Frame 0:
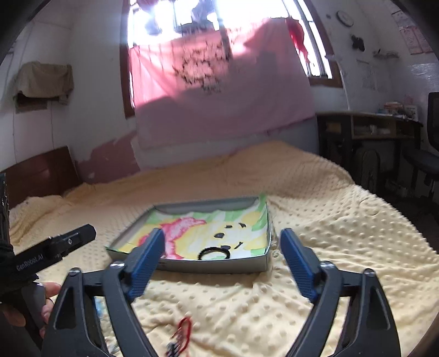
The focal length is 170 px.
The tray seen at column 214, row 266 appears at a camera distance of 238 millimetres.
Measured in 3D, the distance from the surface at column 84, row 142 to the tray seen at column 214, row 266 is 1779 millimetres.
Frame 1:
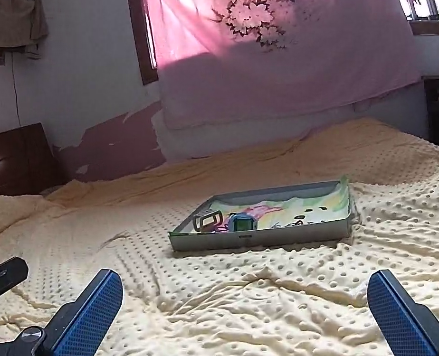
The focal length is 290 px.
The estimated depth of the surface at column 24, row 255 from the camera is 695 millimetres.
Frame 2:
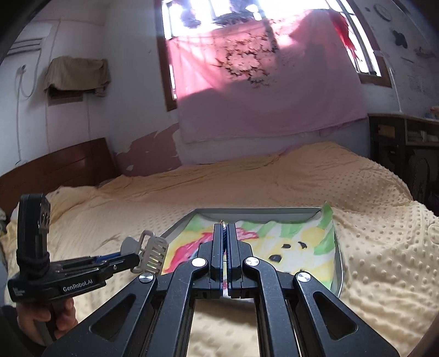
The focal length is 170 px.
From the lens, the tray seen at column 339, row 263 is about 176 millimetres away.
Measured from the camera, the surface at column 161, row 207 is 604 millimetres away.
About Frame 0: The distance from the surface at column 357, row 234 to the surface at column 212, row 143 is 1074 millimetres.
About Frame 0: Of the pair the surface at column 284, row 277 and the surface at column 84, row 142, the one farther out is the surface at column 84, row 142.
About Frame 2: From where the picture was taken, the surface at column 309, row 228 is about 312 millimetres away.
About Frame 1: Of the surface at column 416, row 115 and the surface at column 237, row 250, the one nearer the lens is the surface at column 237, row 250.
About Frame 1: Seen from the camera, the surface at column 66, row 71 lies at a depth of 1662 millimetres.
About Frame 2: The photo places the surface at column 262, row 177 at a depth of 846 millimetres.
